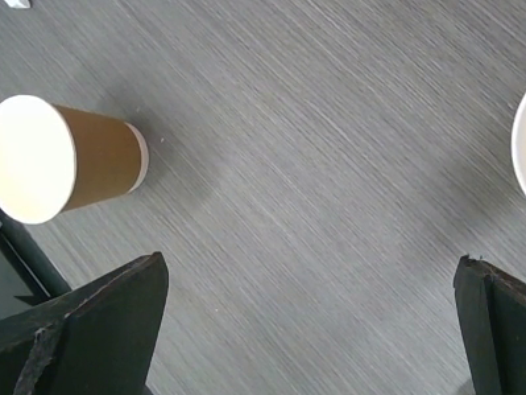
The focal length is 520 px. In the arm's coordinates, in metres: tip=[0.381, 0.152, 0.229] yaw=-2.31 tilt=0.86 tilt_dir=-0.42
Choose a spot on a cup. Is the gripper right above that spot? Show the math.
Cup: pixel (53, 159)
Going straight down, the gripper lands at: (424, 214)
Error right in the image ~ -0.231 m
Error up in the image ~ 0.035 m
Image right, in the arm's axes = (cos(yaw), sin(yaw)) = (cos(-2.31), sin(-2.31)) = (-0.674, -0.739)
Image up, in the arm's axes = (-sin(yaw), cos(yaw)) = (0.739, -0.674)
Move = error right * image right + error up * image up = -0.231 * (-0.674, -0.739) + 0.035 * (0.739, -0.674) = (0.182, 0.147) m
Target = tip + move = (0.381, 0.152) + (0.182, 0.147) = (0.563, 0.299) m
Distance to move = sqrt(0.182**2 + 0.147**2) = 0.234 m
Lined up (within 0.02 m)? 0.234 >= 0.02, so no
